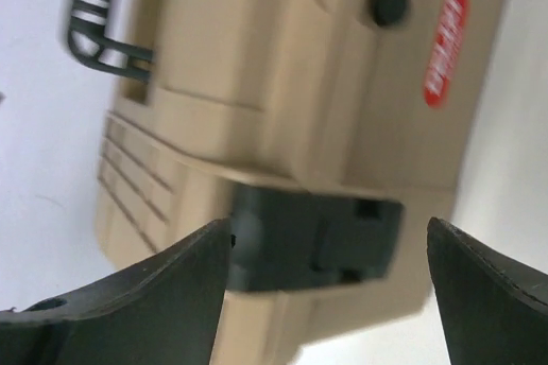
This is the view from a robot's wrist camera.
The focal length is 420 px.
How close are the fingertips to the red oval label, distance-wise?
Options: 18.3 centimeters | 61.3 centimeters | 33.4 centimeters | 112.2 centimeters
18.3 centimeters
